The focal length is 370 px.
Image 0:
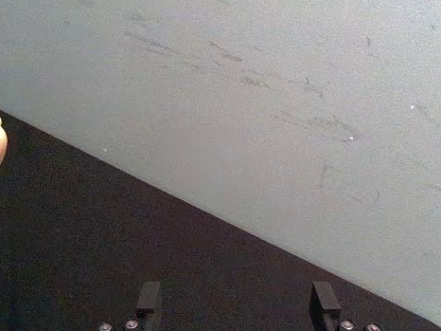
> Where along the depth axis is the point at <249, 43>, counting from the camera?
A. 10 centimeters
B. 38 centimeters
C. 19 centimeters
B
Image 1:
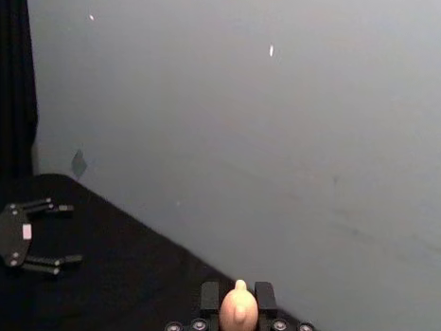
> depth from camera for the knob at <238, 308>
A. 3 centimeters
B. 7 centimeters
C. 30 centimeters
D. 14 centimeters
D
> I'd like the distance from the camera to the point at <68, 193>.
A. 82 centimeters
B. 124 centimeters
A
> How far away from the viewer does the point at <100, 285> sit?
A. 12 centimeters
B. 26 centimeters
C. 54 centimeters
C
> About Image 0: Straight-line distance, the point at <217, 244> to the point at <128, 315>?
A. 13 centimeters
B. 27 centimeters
A
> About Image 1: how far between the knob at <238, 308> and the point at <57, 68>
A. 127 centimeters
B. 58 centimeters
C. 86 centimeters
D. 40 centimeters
C
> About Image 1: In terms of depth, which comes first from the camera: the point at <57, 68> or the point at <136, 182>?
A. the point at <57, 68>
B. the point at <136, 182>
B
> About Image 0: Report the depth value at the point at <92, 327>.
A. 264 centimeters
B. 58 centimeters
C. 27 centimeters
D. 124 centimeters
C
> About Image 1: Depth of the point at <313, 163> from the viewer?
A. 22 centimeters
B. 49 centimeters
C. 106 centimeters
B
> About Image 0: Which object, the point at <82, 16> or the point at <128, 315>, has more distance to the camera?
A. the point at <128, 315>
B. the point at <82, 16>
B
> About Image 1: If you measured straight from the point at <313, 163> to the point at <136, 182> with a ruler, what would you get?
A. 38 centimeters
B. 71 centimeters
A
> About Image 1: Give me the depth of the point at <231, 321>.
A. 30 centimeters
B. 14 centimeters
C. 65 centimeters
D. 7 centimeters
B
